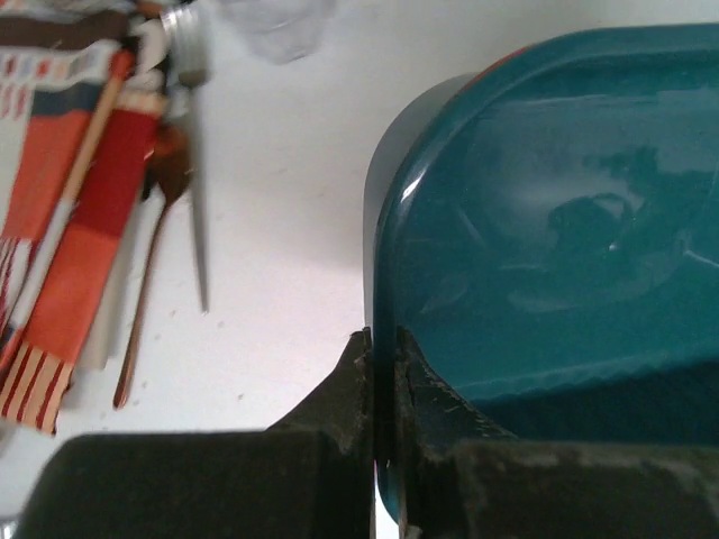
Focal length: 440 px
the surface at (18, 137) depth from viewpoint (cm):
32.1
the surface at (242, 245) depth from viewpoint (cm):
32.6
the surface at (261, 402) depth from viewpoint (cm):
32.1
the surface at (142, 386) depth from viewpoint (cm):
32.8
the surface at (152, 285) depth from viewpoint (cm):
33.0
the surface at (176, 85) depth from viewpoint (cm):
33.1
